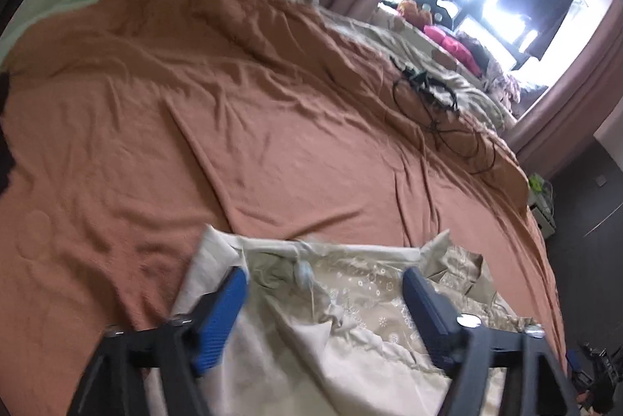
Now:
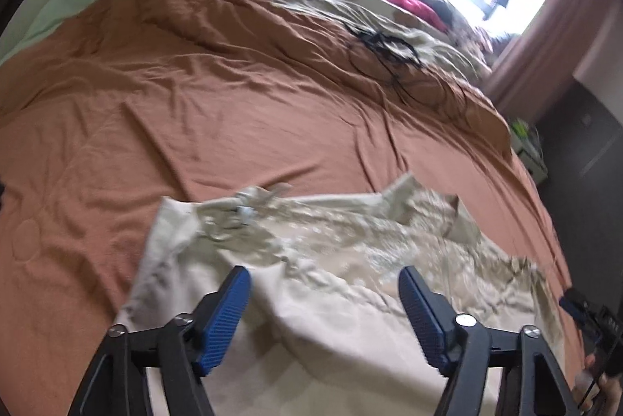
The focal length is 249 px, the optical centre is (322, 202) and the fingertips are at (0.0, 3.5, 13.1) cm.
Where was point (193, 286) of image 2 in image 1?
[238, 334]
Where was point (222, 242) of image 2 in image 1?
[270, 289]
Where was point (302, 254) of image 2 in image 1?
[347, 310]
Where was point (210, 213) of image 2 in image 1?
[261, 257]
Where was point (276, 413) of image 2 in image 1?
out of view
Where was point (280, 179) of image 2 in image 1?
[326, 222]
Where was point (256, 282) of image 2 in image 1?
[304, 340]
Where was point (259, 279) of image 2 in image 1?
[308, 337]
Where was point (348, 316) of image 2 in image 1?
[384, 375]
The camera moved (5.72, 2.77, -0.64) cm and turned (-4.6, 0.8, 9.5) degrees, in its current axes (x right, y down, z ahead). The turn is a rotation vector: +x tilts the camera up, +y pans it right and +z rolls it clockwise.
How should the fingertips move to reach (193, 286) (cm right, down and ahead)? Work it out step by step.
Match in image 1: (238, 334)
Lens distortion: too large to triangulate
Depth: about 18.4 cm
Right of the camera: about -11.0 cm
Down from the camera: about 7.1 cm
From the fingertips = (right, down, depth) - fingertips = (-11.0, 7.1, 18.4) - (0.0, 3.5, 13.1) = (-11.0, 3.6, 5.3) cm
Between the fingers? no
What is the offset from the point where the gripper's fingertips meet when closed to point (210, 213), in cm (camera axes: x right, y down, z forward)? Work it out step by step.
Match in image 1: (261, 257)
Lens distortion: too large to triangulate
Depth: about 22.6 cm
Right of the camera: about -10.9 cm
Down from the camera: about 1.1 cm
From the fingertips = (right, down, depth) - fingertips = (-10.9, 1.1, 22.6) - (0.0, 3.5, 13.1) = (-10.9, -2.4, 9.5) cm
Between the fingers? no
